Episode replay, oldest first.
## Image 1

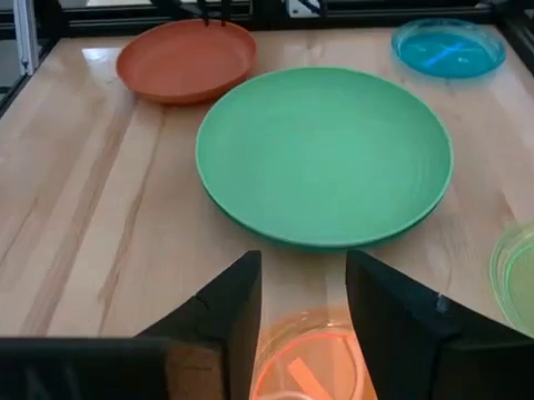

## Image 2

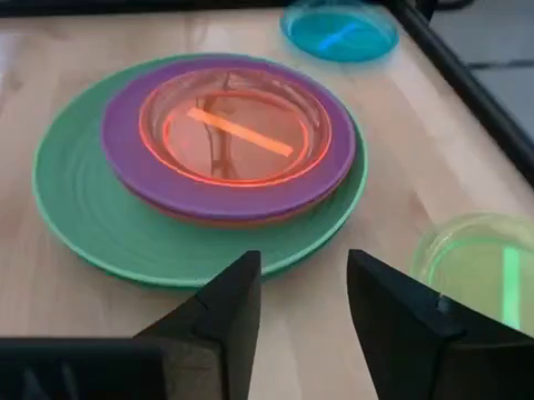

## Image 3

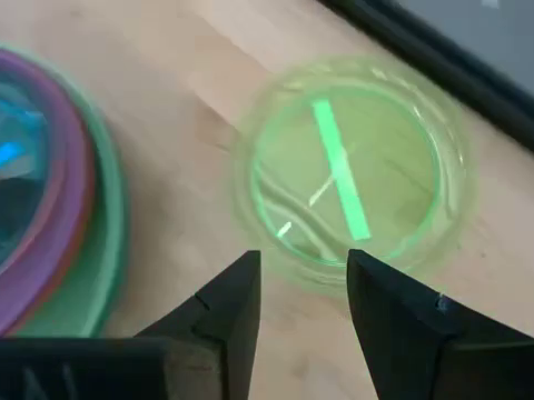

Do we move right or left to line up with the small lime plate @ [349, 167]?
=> right
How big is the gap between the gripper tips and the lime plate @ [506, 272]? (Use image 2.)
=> about 24.2 centimeters
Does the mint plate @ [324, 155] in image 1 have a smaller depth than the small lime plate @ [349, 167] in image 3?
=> no
